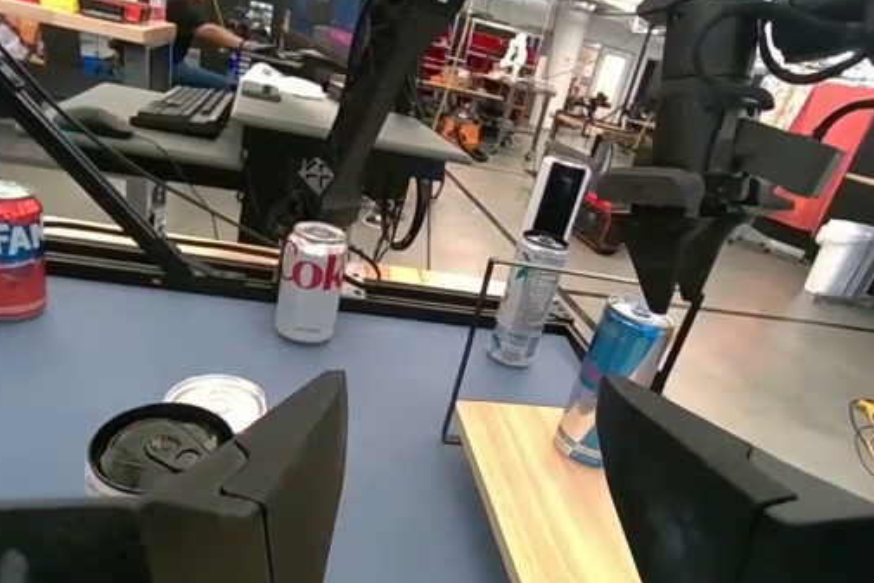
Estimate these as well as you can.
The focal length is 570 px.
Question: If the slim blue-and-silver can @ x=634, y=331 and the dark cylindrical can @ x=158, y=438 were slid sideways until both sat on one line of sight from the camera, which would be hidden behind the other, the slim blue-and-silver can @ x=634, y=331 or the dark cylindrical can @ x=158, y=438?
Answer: the slim blue-and-silver can

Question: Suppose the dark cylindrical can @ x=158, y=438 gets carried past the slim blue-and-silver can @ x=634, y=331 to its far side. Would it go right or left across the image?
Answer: right

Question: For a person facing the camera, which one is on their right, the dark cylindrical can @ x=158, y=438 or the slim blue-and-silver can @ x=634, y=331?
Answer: the dark cylindrical can

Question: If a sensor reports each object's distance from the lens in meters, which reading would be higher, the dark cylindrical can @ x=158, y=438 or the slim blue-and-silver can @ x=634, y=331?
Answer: the slim blue-and-silver can

